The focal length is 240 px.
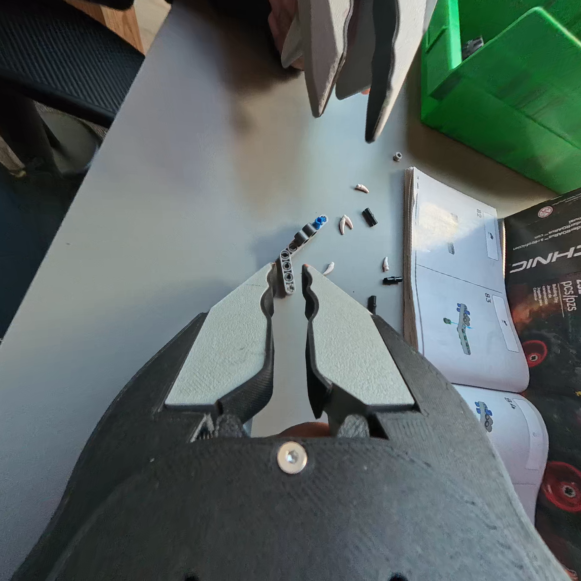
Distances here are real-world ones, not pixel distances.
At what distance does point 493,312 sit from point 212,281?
10.00 inches

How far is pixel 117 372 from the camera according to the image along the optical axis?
0.131 m

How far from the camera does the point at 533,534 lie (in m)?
0.043

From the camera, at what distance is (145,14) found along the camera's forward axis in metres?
0.980

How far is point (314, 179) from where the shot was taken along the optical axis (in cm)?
20.4

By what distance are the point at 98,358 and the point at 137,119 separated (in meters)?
0.156

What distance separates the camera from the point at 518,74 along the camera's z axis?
0.207 meters

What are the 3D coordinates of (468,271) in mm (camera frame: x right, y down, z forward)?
(171, -18, 233)

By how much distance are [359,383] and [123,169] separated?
184 millimetres

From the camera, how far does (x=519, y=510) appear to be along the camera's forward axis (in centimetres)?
4.6

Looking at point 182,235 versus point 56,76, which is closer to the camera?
point 182,235

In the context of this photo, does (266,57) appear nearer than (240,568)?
No

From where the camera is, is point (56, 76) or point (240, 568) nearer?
point (240, 568)

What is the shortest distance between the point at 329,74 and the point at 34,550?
181mm

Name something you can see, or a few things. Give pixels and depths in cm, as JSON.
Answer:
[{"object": "bent grey beam", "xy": [290, 267], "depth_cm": 16.8}, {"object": "tabletop", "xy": [175, 220], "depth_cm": 15.9}]

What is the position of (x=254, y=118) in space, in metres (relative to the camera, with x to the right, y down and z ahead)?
(-0.029, -0.140, 0.197)

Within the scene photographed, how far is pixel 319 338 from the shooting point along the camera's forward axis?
8.4cm

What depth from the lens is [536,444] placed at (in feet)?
0.625
